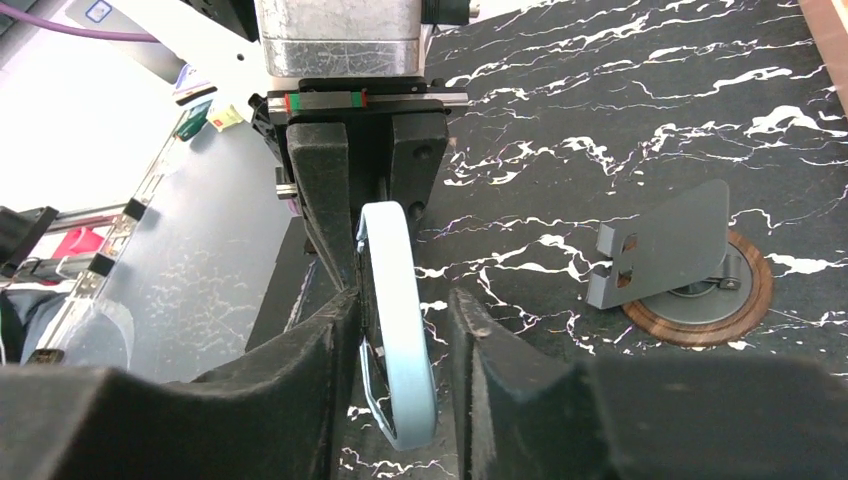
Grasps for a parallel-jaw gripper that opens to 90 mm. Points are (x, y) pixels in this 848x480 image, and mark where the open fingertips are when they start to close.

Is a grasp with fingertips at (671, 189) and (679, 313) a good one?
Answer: Yes

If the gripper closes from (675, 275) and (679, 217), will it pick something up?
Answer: No

